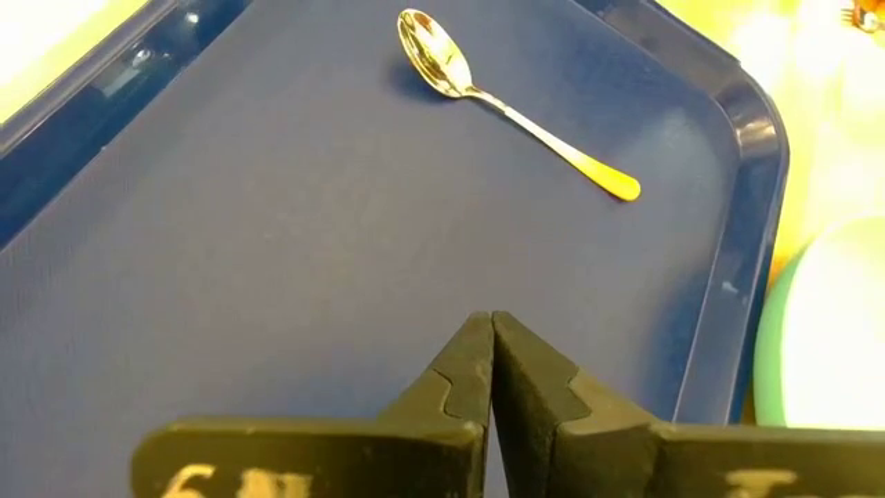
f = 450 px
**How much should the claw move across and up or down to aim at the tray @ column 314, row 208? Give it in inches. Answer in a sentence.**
Move the gripper 2.9 in to the left and 0.1 in up.

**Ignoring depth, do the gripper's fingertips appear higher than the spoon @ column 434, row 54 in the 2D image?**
No.

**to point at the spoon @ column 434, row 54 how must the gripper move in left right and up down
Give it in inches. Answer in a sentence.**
Move 0.7 in to the left and 2.9 in up to align with the spoon @ column 434, row 54.

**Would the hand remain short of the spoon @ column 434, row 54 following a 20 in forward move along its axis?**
No.

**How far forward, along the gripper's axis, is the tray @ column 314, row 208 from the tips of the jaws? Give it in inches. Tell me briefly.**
Approx. 4.4 in.

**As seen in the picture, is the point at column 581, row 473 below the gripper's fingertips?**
Yes.

